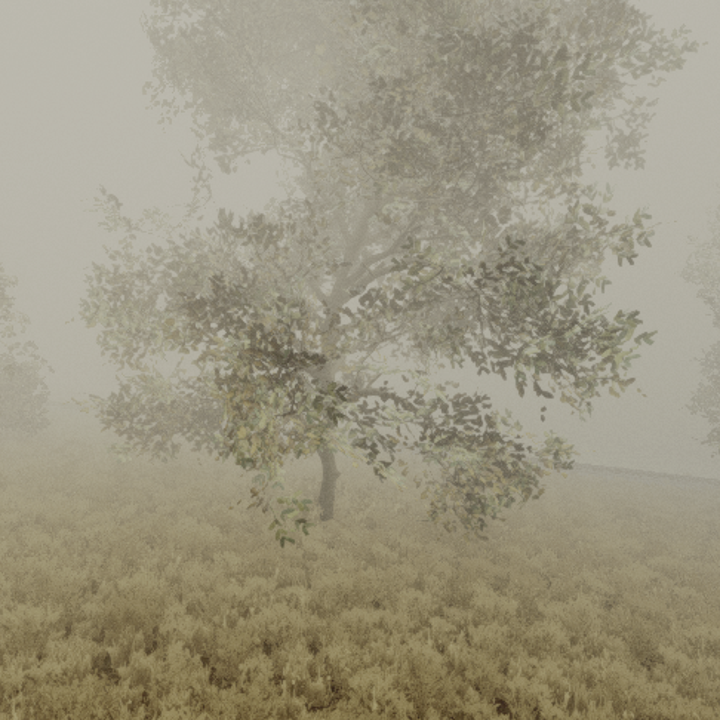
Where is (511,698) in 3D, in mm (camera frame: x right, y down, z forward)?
(1785, 4071, 5824)

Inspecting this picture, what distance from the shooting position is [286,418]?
7303 mm

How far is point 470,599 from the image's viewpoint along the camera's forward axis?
327 inches

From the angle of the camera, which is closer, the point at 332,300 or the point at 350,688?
the point at 350,688

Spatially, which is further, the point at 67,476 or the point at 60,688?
the point at 67,476

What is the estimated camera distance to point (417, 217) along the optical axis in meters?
10.6

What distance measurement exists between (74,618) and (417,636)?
477 centimetres

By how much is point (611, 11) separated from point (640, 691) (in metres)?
10.6

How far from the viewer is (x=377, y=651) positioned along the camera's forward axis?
6274 millimetres

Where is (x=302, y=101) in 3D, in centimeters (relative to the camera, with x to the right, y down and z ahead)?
(-167, -724, 1334)

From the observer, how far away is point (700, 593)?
10.1 metres

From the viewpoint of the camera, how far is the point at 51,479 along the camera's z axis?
12.5 m

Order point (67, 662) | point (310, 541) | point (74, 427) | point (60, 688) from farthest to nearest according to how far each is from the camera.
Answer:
point (74, 427)
point (310, 541)
point (67, 662)
point (60, 688)

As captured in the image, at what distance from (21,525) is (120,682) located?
582 centimetres

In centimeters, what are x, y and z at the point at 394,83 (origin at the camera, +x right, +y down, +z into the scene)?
(47, -403, 708)

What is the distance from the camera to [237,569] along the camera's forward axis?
8349 mm

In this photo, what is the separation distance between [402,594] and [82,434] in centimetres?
1996

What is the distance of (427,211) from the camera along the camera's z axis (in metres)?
9.62

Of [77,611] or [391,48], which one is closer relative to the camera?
[77,611]

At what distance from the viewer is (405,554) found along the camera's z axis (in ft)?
33.5

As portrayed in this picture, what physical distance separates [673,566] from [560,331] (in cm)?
807

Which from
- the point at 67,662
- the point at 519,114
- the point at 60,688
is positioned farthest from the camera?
the point at 519,114
